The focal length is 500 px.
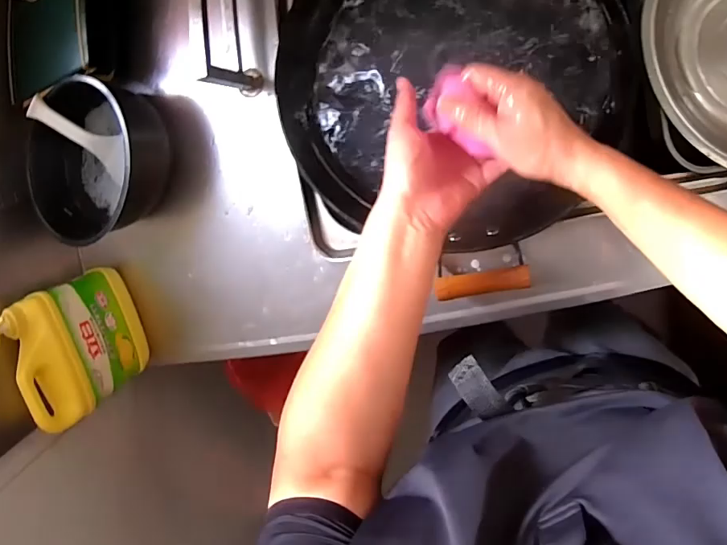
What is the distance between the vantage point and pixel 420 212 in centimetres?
42.0

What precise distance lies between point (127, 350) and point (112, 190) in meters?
0.197

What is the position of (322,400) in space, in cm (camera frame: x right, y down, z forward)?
(-3.4, 9.6, 36.7)

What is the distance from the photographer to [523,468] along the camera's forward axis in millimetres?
297

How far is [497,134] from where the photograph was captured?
368 millimetres

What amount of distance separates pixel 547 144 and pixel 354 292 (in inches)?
7.65

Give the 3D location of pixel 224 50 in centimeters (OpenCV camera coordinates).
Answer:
(-16.0, -22.7, 47.9)

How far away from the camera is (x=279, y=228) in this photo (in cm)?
57.1

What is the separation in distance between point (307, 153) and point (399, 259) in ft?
0.647

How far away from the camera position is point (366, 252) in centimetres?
41.8

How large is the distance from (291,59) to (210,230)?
22.3 centimetres

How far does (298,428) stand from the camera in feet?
1.226

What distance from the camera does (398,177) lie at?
1.382ft

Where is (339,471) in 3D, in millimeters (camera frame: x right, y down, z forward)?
(-25, 149, 353)

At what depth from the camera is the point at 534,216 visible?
0.495 metres

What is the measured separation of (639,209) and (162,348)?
1.941ft

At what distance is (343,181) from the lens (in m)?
0.544
